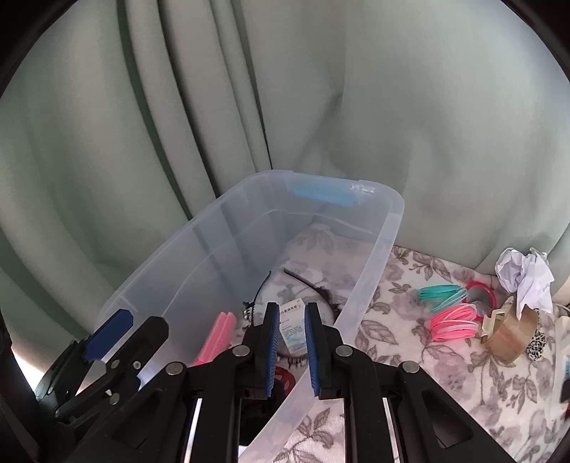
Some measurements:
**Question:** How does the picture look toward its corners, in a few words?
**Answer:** Dark, with rounded vignetting.

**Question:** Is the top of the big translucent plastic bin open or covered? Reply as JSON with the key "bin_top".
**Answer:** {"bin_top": "open"}

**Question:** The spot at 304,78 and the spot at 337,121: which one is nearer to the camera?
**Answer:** The spot at 304,78

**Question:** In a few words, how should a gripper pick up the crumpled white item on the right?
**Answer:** Pinch it gently from above.

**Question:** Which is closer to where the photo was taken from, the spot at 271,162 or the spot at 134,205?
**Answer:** The spot at 134,205

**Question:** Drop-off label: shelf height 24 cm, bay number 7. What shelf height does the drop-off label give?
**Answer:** The label gives a shelf height of 24 cm.

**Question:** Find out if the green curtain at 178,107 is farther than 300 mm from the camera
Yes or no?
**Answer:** No

